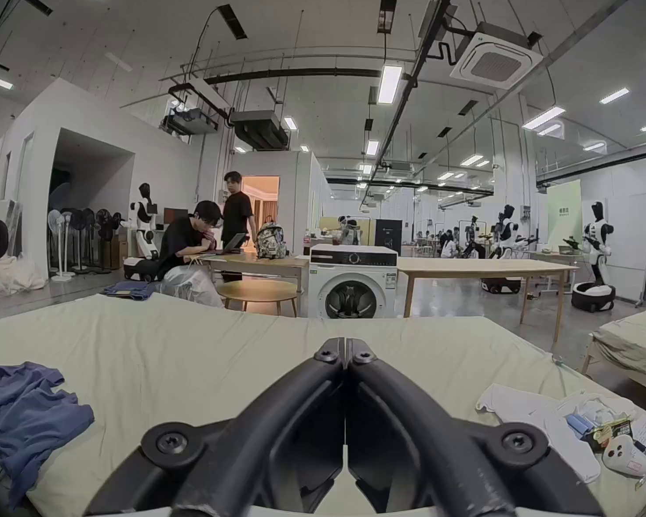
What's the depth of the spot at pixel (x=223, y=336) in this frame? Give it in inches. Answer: 33.9 in
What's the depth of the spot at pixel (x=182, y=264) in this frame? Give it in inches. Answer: 72.6 in
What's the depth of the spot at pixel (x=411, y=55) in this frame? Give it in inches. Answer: 163.9 in
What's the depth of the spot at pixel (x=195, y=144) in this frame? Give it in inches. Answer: 230.3 in
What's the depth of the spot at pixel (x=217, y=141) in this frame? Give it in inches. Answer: 230.0 in
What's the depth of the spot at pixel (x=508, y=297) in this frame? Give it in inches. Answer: 134.0 in
